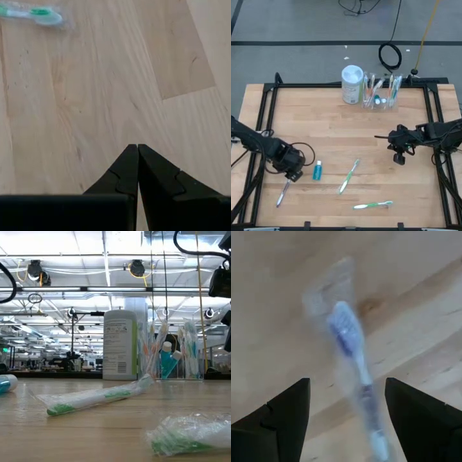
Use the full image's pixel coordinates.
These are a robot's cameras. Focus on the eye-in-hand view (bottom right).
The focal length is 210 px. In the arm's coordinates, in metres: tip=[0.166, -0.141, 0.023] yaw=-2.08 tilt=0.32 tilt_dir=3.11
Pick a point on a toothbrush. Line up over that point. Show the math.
Toothbrush: at (355, 359)
Spot straight below the gripper: (336, 350)
Error right in the image ≈ 0.013 m
Error up in the image ≈ -0.009 m
Image right, in the arm's axes = (cos(yaw), sin(yaw)) = (cos(-2.08), sin(-2.08)) = (-0.487, -0.873)
Image up, in the arm's axes = (-sin(yaw), cos(yaw)) = (0.873, -0.487)
Move = error right × image right + error up × image up = 0.013 × (-0.487, -0.873) + (-0.009) × (0.873, -0.487) = (-0.014, -0.007) m
Target = tip + move = (0.166, -0.141) + (-0.014, -0.007) = (0.152, -0.148) m
Distance to move = √((-0.014)² + (-0.007)²) = 0.016 m
Lined up already (within 0.02 m)? 0.016 < 0.02, so yes
